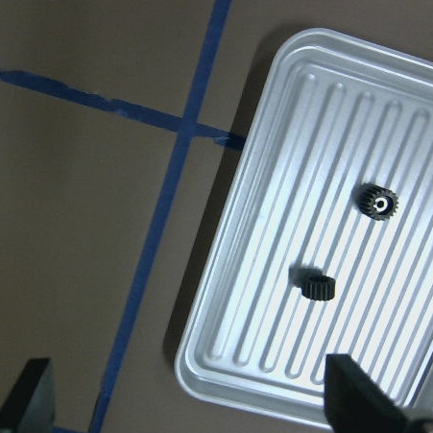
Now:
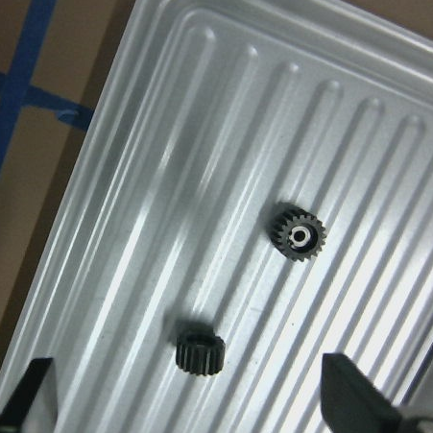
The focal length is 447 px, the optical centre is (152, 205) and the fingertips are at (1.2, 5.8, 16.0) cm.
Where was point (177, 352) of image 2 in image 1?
[303, 288]
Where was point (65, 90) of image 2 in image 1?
[220, 124]
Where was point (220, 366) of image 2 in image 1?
[333, 294]
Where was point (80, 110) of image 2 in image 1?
[230, 136]
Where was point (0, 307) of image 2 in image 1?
[182, 272]
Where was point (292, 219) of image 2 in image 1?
[376, 193]
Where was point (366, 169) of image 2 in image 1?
[419, 156]
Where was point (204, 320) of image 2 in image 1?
[317, 266]
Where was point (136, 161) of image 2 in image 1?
[268, 165]
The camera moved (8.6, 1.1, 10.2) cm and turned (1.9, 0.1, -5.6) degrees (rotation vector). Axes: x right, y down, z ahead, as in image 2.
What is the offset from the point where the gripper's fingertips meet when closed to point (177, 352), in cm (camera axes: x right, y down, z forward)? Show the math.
Match in image 1: (303, 288)
Lens distortion: small
With the camera's turn undone = (303, 288) rotated by (-1.9, -0.1, 5.6) degrees = (294, 318)
Parallax in x = 294 - 177 = 117 px
Pixels from centre = 294 - 152 = 142 px
Depth = (focal length * move right - pixels from centre * move ahead) / parallax = (447 * 8.6 - 142 * 10.2) / 117 = (3844.2 - 1448.4) / 117 = 2395.8 / 117 = 20.5 cm
Right of the camera = (x - centre x) * depth / focal length = (177 - 152) * 20.5 / 447 = 1.1 cm
Down from the camera = (y - centre y) * depth / focal length = (352 - 205) * 20.5 / 447 = 6.7 cm
Offset = (right, down, depth) - fingertips = (1.1, 6.7, 20.5) - (1.2, 5.8, 16.0) = (-0.1, 0.9, 4.5) cm
Between the fingers? no
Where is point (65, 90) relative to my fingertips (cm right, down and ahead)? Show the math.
Match in image 1: (220, 124)
Lens distortion: small
With the camera's turn undone = (220, 124) rotated by (-1.9, -0.1, 5.6) degrees = (226, 146)
Parallax in x = 226 - 65 = 161 px
Pixels from centre = 226 - 152 = 74 px
Depth = (focal length * move right - pixels from centre * move ahead) / parallax = (447 * 8.6 - 74 * 10.2) / 161 = (3844.2 - 754.8) / 161 = 3089.4 / 161 = 19.2 cm
Right of the camera = (x - centre x) * depth / focal length = (65 - 152) * 19.2 / 447 = -3.7 cm
Down from the camera = (y - centre y) * depth / focal length = (90 - 205) * 19.2 / 447 = -4.9 cm
Offset = (right, down, depth) - fingertips = (-3.7, -4.9, 19.2) - (1.2, 5.8, 16.0) = (-4.9, -10.7, 3.2) cm
Between the fingers? no
